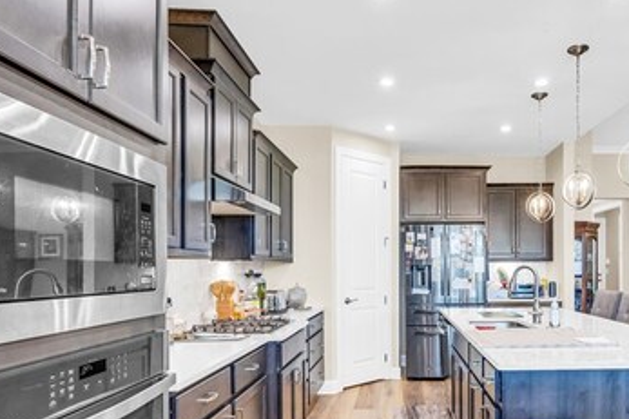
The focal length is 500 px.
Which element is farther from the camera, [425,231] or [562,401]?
[425,231]

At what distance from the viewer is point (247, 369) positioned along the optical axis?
8.05 feet

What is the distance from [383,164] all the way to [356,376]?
91.0 inches

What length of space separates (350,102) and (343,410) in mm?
2681

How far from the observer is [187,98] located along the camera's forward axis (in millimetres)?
2511

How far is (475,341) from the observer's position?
2.19m

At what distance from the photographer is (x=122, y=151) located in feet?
4.71

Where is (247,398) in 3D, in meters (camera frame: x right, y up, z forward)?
(-0.31, -0.93, 2.44)

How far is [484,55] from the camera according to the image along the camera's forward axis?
3.39 metres

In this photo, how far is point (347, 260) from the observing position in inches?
199

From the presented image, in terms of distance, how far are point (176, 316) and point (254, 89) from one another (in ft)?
6.65

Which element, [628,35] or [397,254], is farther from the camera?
[397,254]

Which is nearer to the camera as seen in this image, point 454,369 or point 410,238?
point 454,369

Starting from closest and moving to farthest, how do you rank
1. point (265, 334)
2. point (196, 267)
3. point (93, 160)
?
point (93, 160), point (265, 334), point (196, 267)

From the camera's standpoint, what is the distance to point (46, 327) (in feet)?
3.63

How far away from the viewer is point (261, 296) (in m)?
4.21

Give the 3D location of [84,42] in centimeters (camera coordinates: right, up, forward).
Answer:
(-50, 37, 133)

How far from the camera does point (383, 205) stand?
5419 millimetres

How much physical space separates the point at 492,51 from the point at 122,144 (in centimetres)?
266

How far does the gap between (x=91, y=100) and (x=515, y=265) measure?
5.65m

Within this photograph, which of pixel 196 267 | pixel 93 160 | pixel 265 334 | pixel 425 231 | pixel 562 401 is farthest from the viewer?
pixel 425 231

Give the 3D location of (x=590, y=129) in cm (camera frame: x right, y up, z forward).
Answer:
(299, 87, 507)

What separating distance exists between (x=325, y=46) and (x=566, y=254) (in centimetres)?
368
